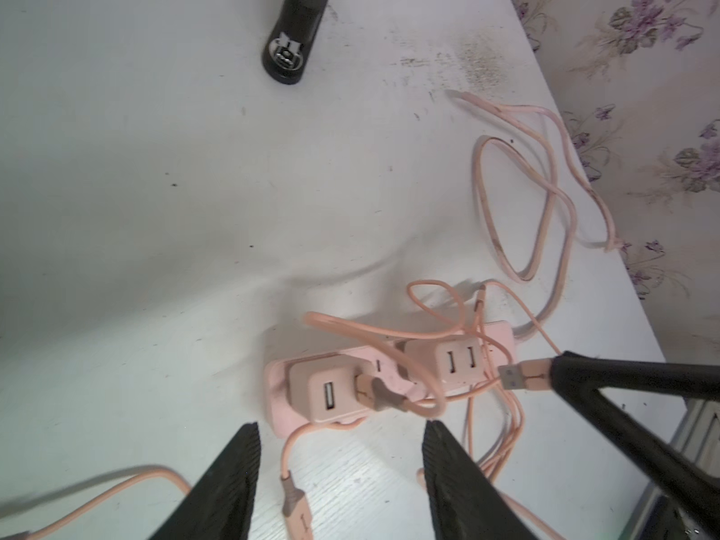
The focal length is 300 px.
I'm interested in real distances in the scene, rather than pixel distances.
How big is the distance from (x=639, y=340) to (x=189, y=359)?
0.578 meters

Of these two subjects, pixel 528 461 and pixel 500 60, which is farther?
pixel 500 60

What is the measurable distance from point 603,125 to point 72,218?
2.258 ft

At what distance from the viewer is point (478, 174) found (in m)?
0.356

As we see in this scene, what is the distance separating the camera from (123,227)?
0.612 feet

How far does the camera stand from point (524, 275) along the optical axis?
367mm

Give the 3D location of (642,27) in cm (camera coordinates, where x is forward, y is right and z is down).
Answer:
(44.5, 39.7, -32.1)

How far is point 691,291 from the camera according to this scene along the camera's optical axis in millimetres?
497

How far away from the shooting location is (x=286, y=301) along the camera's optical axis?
0.746 ft

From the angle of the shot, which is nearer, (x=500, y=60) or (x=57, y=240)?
(x=57, y=240)

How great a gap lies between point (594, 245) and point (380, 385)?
0.458 metres

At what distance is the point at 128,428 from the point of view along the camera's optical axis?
0.170 meters

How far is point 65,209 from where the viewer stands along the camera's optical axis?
0.174 metres

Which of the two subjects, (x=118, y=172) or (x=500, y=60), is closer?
(x=118, y=172)

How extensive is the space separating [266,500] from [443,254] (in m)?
0.242

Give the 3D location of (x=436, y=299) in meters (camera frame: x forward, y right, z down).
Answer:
(0.296, 0.072, 0.026)

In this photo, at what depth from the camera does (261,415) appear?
8.05 inches
